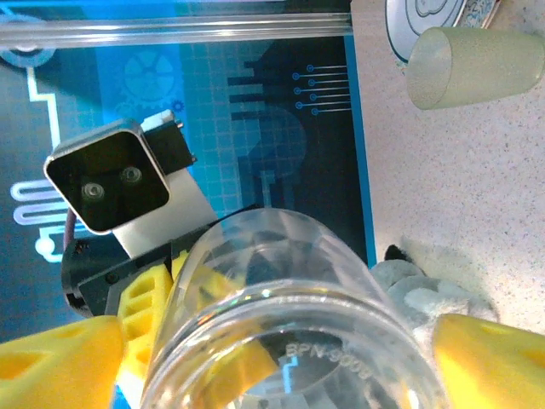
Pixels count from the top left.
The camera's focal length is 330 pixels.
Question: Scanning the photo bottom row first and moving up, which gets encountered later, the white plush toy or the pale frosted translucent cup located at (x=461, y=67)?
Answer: The pale frosted translucent cup.

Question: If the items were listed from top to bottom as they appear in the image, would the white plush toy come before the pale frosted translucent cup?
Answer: No.

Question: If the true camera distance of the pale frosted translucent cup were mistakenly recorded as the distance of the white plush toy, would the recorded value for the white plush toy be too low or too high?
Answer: Too low.

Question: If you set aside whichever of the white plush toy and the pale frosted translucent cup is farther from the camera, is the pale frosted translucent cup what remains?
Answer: Yes.

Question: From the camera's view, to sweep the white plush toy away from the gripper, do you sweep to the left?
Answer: No.

